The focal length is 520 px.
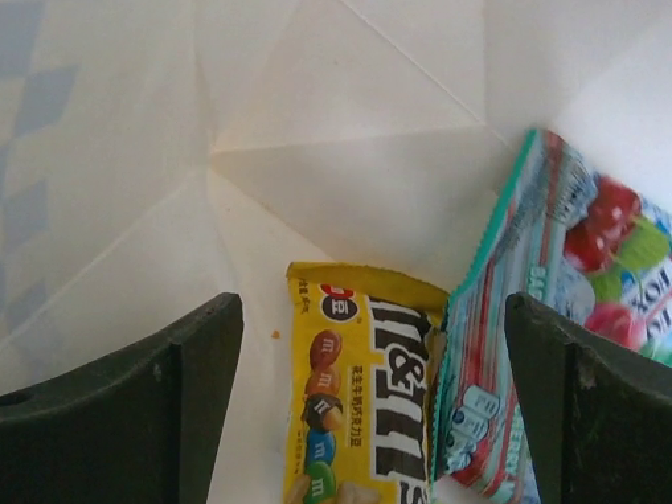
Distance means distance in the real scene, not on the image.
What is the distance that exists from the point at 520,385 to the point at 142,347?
92 mm

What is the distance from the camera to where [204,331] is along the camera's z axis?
119 millimetres

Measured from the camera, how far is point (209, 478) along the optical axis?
125 mm

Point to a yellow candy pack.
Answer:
(361,454)

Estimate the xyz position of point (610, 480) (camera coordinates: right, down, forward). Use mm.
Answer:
(44, 37, 80)

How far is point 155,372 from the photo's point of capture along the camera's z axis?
0.10 meters

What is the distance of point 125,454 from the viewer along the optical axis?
0.276 feet

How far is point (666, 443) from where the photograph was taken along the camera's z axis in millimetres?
64

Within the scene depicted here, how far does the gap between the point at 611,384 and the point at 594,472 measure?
0.02 metres

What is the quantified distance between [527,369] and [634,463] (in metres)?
0.05

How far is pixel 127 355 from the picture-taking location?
101 mm

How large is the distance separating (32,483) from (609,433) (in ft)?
0.27

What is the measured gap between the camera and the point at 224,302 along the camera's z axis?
0.14m

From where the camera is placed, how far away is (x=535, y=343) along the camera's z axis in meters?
0.12

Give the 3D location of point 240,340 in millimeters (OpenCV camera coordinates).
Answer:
(-27, 25, 150)

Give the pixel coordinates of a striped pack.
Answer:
(593,277)

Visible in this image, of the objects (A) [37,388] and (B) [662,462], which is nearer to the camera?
(B) [662,462]
